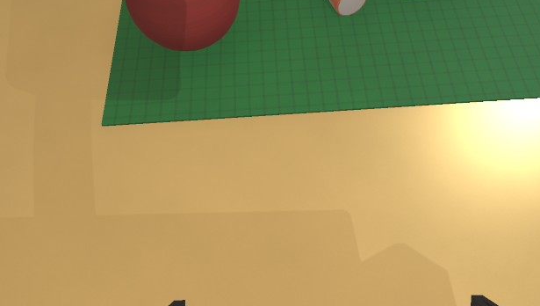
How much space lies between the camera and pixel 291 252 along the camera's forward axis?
0.204 metres

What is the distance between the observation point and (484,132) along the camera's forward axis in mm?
227

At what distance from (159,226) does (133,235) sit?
0.013m

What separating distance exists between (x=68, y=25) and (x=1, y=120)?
7.2 cm

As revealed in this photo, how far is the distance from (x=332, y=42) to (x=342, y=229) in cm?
11.5

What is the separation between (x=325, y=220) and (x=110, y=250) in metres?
0.102

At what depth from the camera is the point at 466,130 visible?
22.8 centimetres

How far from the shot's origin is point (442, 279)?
19.4cm

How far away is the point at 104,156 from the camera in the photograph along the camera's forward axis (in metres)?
0.232

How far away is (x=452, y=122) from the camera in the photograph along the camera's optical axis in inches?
9.09

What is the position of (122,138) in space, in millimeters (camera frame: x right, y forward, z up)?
(-79, 237, 8)

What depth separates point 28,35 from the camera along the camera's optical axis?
0.901ft

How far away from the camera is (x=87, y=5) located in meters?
0.284

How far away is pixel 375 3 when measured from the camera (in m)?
0.272

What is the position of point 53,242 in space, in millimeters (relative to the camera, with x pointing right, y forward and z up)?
(-102, 212, -42)

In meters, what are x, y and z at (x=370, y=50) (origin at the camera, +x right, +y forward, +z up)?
(0.060, 0.255, 0.061)
